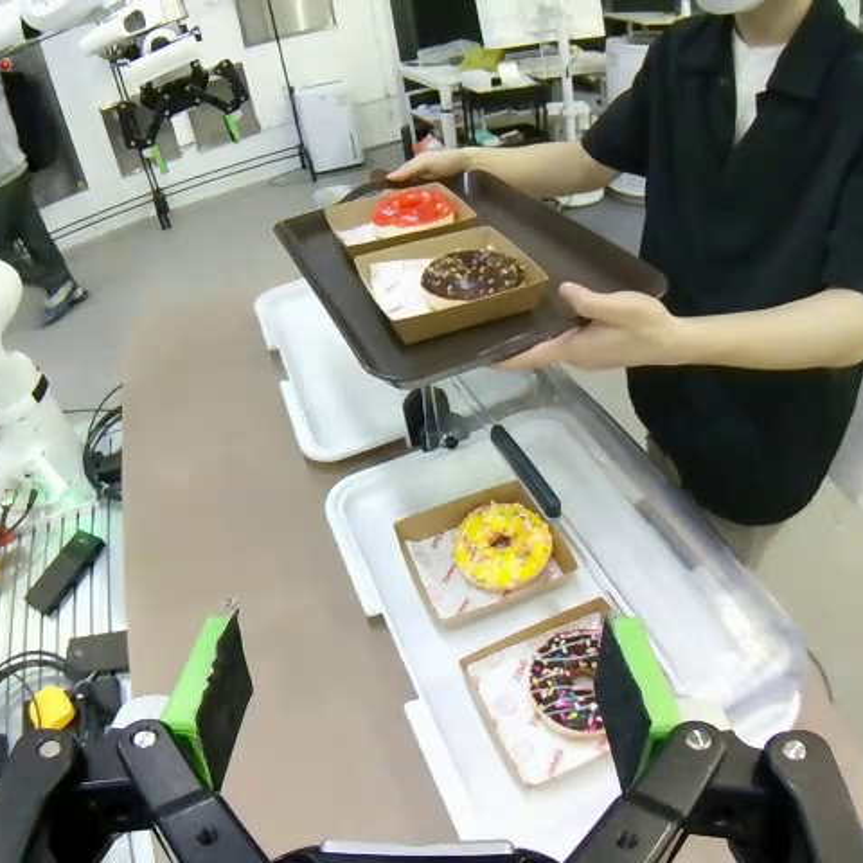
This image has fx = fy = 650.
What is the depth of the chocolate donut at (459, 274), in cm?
58.0
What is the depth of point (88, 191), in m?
3.786
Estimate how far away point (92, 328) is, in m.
2.977
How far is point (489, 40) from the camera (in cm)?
252.7
